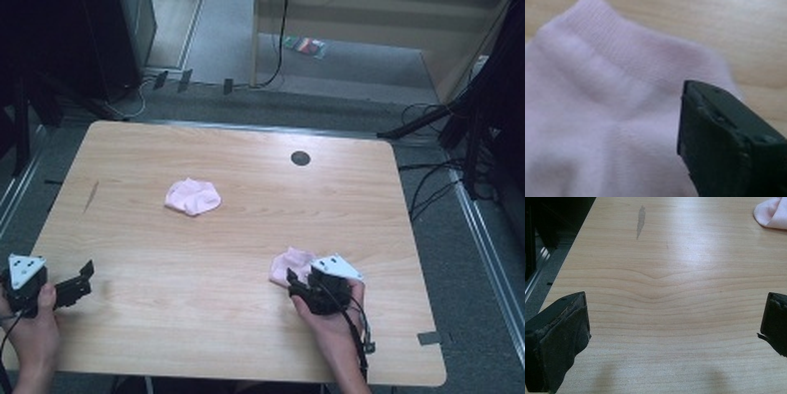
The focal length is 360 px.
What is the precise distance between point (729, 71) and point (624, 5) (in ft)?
0.19

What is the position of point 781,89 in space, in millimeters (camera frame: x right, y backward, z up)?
(47, -155, 4)

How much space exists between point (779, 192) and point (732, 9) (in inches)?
4.68

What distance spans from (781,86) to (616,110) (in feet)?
0.23

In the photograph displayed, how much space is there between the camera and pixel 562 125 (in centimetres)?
12.0

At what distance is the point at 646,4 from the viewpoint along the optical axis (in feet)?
0.57

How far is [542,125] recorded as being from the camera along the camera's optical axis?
12.0 cm

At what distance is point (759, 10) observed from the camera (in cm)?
17.8

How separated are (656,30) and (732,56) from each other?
34mm

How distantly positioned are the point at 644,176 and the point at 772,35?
0.315ft

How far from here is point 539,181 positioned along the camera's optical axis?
10.4 cm

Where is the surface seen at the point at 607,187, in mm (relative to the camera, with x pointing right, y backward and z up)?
(-14, -103, -25)

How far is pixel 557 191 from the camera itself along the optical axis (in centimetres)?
10.2

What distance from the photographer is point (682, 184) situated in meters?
0.11

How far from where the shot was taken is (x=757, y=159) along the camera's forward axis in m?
0.07

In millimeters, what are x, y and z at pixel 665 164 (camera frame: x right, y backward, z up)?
(2, -109, -19)

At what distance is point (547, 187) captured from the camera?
103mm
